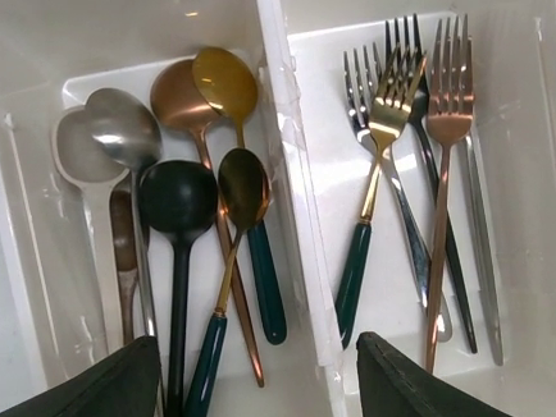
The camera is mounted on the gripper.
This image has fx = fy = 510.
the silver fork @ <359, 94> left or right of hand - Right
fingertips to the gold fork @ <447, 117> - 234 millimeters
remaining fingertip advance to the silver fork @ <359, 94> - 211 millimeters
